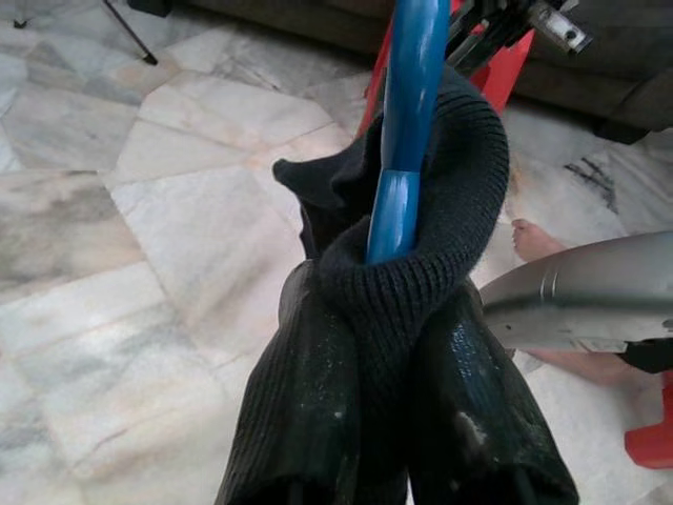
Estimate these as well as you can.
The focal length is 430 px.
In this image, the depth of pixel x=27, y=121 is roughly 108.8 centimetres.
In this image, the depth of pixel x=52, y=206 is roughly 97.1 centimetres.
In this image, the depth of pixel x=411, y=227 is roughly 7.0 centimetres.
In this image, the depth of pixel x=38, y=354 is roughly 81.0 centimetres.
